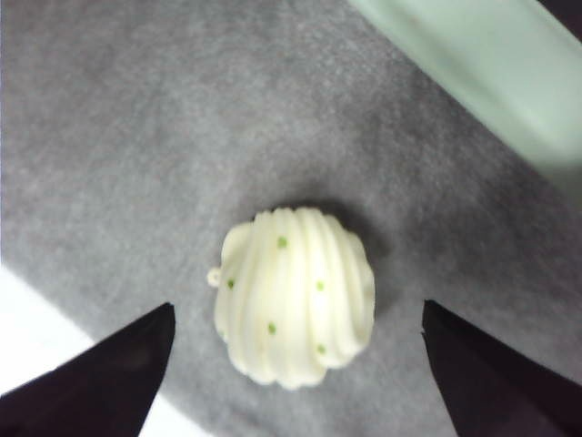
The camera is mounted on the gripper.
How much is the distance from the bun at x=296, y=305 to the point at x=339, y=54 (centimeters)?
8.2 cm
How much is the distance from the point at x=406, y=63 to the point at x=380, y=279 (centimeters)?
7.4 cm
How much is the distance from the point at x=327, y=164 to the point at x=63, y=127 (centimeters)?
9.5 cm
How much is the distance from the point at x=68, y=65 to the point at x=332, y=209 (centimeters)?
10.5 cm
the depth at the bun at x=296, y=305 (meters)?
0.120 m
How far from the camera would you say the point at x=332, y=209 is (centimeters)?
14.3 cm
